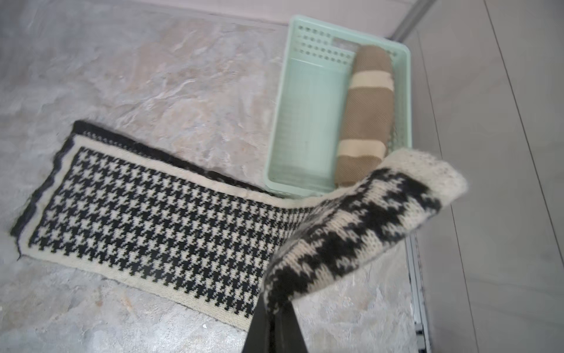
Work out how far the surface at (403, 28) is from the surface at (380, 332). Round it.

roughly 62 cm

How much distance lies between the surface at (414, 309) and the surface at (53, 115), point to point? Round it.

roughly 77 cm

Report the depth value at the surface at (155, 339). Round it.

roughly 31 cm

Tell me the distance from the viewpoint to the surface at (403, 28). Round it.

roughly 48 cm

Estimate the true distance between the surface at (155, 339) and the surface at (103, 221). Round it.

roughly 20 cm

I need to know: is the surface at (380, 271) over 90 cm from the camera?

nope

Estimate depth: the surface at (380, 332). Round it.

roughly 35 cm

